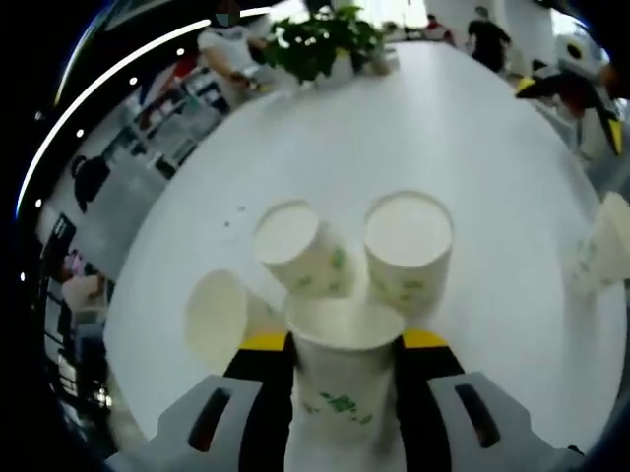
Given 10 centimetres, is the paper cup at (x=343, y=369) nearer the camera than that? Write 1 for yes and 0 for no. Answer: 1
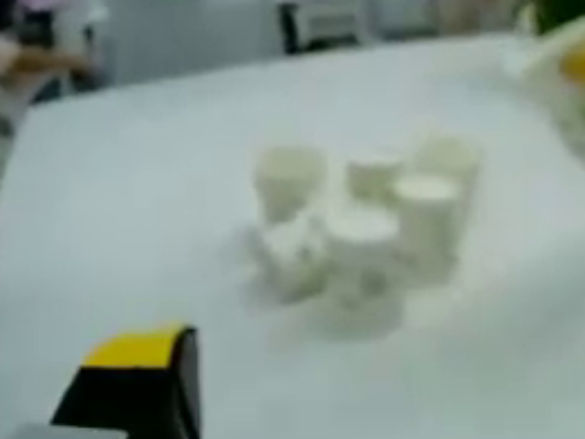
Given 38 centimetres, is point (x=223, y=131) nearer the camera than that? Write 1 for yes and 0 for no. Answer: 0
